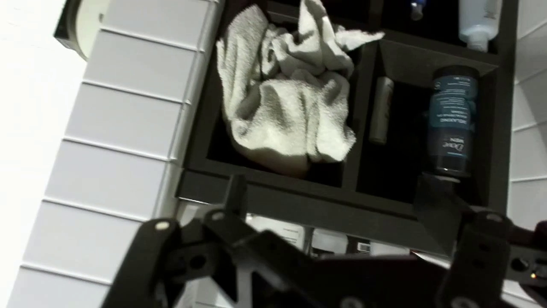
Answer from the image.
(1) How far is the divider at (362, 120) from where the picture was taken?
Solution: I'd estimate 44.5 centimeters.
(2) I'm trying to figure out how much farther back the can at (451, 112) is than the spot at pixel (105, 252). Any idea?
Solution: Looks like 10.8 centimeters.
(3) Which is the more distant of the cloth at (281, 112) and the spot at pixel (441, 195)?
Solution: Farther: the cloth at (281, 112)
